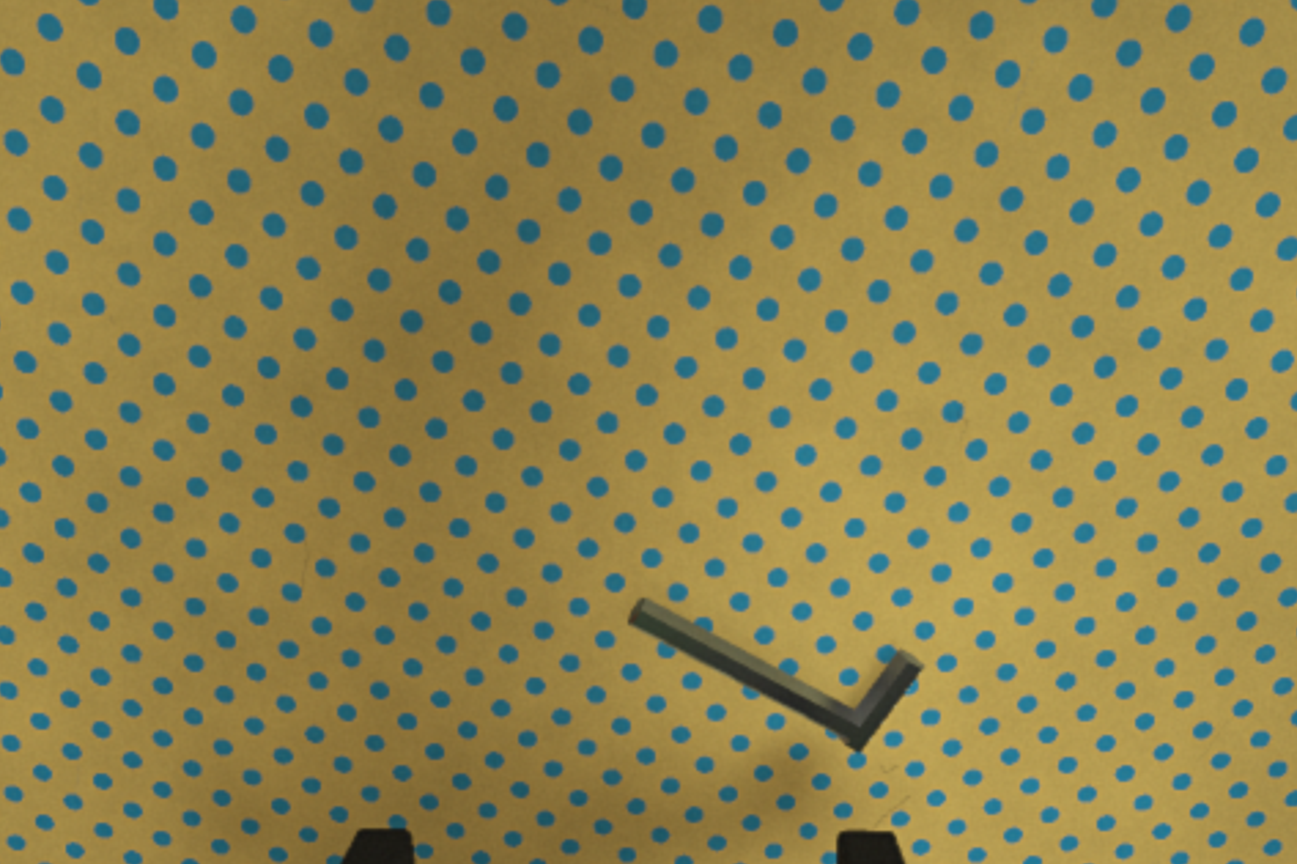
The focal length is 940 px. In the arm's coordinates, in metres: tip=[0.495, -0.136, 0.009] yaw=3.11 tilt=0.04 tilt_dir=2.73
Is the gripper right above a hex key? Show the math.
Hex key: at (777, 681)
Where the gripper would land: (626, 750)
Offset right in the picture ≈ 0.028 m
Offset up in the picture ≈ 0.018 m
Picture right, in the arm's axes = (cos(yaw), sin(yaw)) = (cos(3.11), sin(3.11)) = (-1.000, 0.032)
Picture up, in the arm's axes = (-sin(yaw), cos(yaw)) = (-0.032, -1.000)
Move = offset right × picture right + offset up × picture up = 0.028 × (-1.000, 0.032) + 0.018 × (-0.032, -1.000) = (-0.029, -0.017) m
New position = tip + move = (0.495, -0.136) + (-0.029, -0.017) = (0.466, -0.153) m
Length of the move = √((-0.029)² + (-0.017)²) = 0.034 m
Lined up (within 0.02 m)? 0.034 ≥ 0.02, so no
